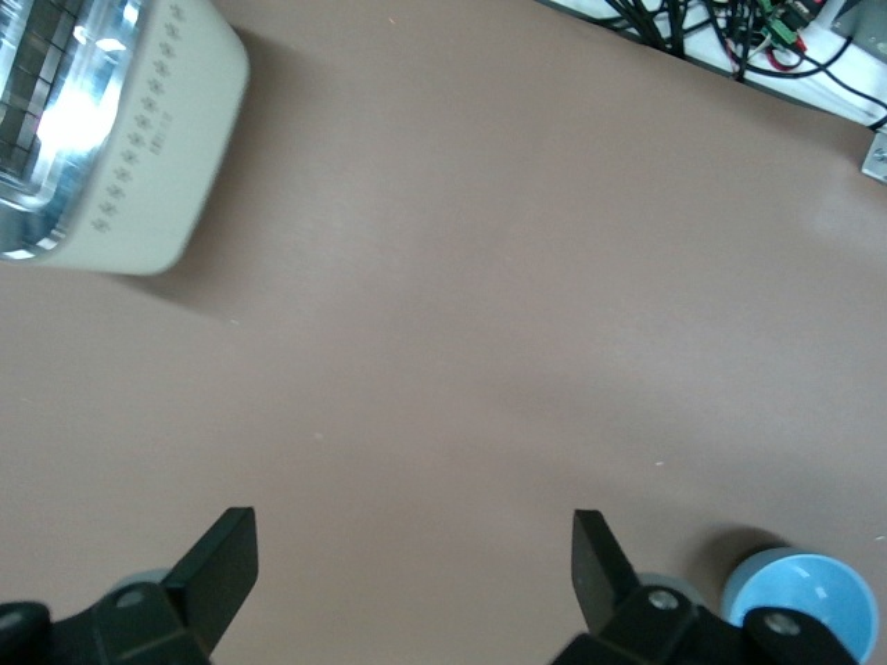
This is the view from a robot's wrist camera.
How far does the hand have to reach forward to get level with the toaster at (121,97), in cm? Approximately 20.3 centimetres
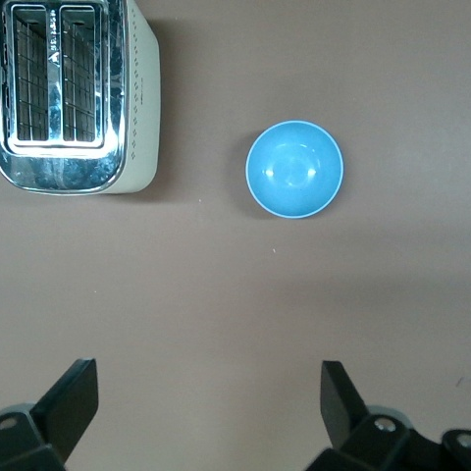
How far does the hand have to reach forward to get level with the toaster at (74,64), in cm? Approximately 29.1 centimetres
